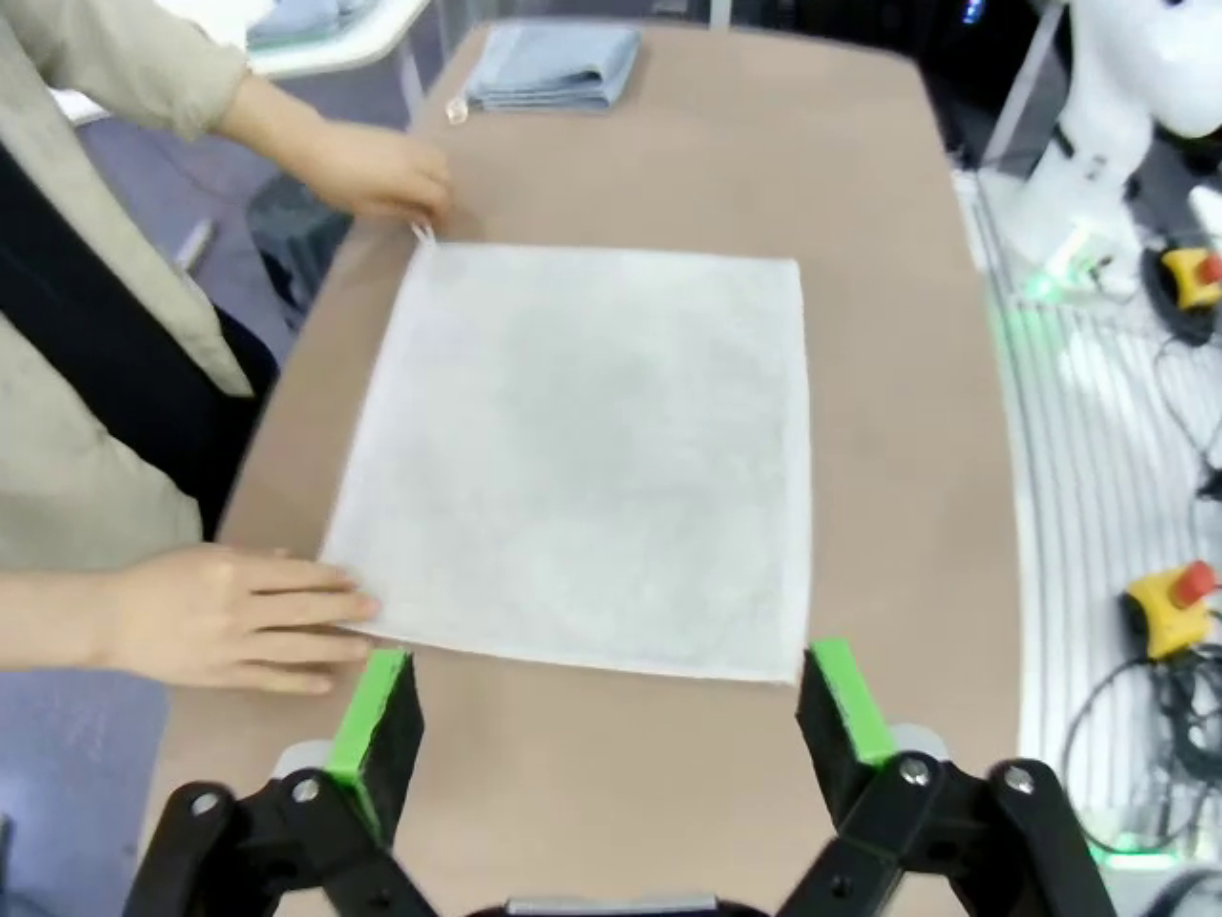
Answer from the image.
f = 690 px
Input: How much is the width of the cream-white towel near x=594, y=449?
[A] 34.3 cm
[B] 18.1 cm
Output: A
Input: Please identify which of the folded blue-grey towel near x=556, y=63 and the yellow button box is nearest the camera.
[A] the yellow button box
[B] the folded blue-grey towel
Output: A
